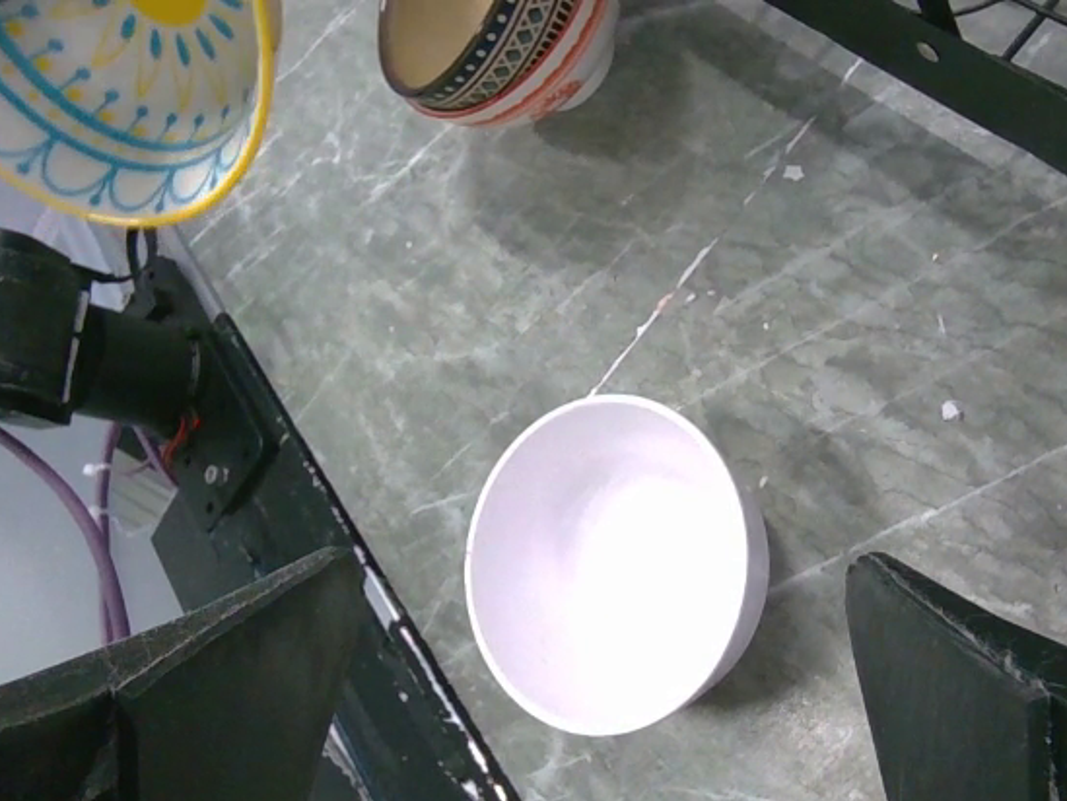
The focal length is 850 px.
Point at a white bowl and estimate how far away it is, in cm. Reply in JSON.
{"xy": [617, 545], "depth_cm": 32.7}
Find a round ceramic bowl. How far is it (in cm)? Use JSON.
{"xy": [102, 96], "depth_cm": 24.9}
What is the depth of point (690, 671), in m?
0.300
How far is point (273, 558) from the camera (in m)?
0.446
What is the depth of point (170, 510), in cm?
50.1
